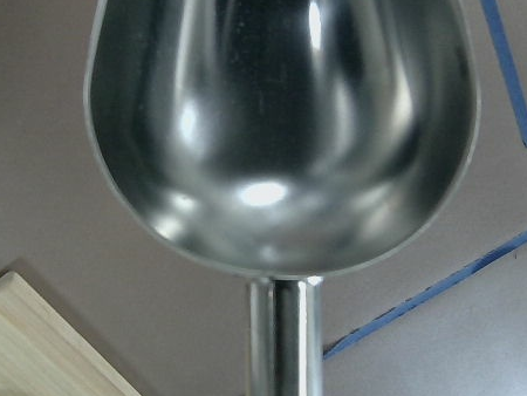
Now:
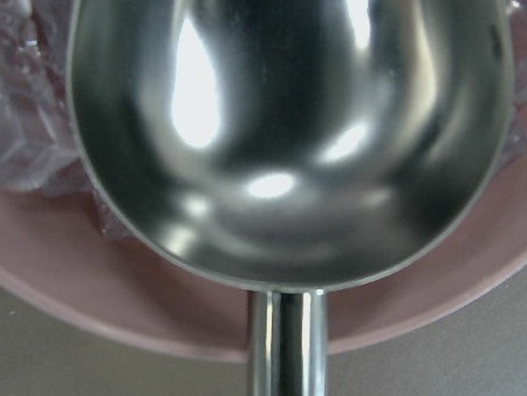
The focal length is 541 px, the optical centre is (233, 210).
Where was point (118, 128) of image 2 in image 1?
moved
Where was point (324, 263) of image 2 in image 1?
moved
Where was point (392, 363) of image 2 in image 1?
hidden
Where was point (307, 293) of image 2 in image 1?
moved
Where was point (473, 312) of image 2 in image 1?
hidden
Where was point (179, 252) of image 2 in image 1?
moved
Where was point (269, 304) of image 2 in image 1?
moved
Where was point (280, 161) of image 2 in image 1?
moved
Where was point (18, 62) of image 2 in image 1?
out of view
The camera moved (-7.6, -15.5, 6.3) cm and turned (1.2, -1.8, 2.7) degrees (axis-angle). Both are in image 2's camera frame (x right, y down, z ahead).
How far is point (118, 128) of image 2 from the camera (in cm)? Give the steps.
Match in image 1: it moved, so can't triangulate
Depth ≈ 12.9 cm
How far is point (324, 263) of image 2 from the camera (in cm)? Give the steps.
Match in image 1: it moved, so can't triangulate
Depth ≈ 12.2 cm
